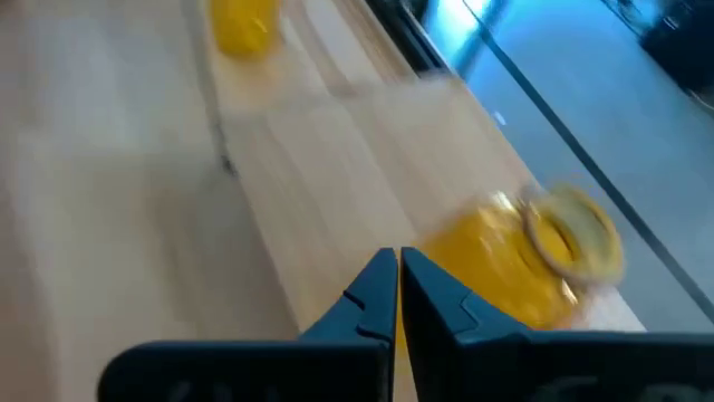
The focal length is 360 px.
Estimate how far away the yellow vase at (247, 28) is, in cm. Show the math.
Actual size: about 5.5 cm
Edge pixels: (213, 28), (278, 28)
Size in pixels = 278 - 213 = 65 px
Depth = focal length * actual size / size in pixels = 360 * 5.5 / 65 = 30.5 cm
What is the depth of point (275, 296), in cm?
23.1
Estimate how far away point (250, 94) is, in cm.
30.2
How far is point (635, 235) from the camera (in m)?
1.475
